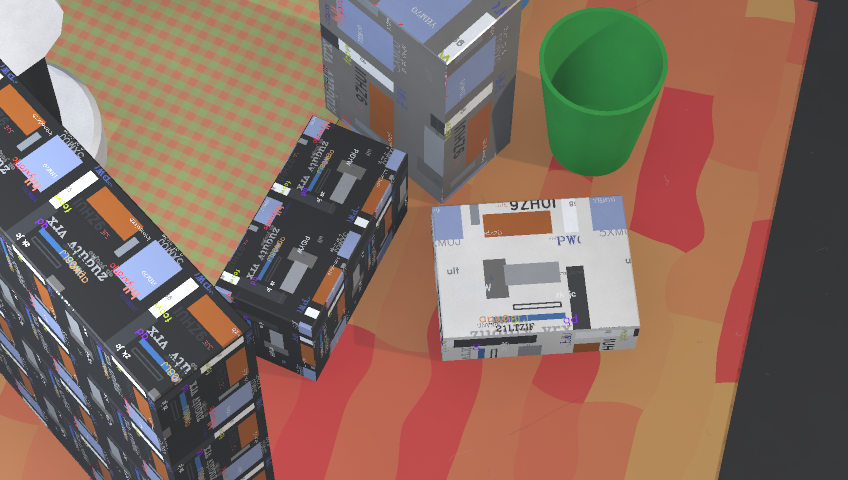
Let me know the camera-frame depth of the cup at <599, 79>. About 1.270m from the camera.
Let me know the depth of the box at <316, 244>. About 1.166m from the camera.
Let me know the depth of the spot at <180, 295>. About 0.893m from the camera.
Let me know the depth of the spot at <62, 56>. About 1.306m from the camera.
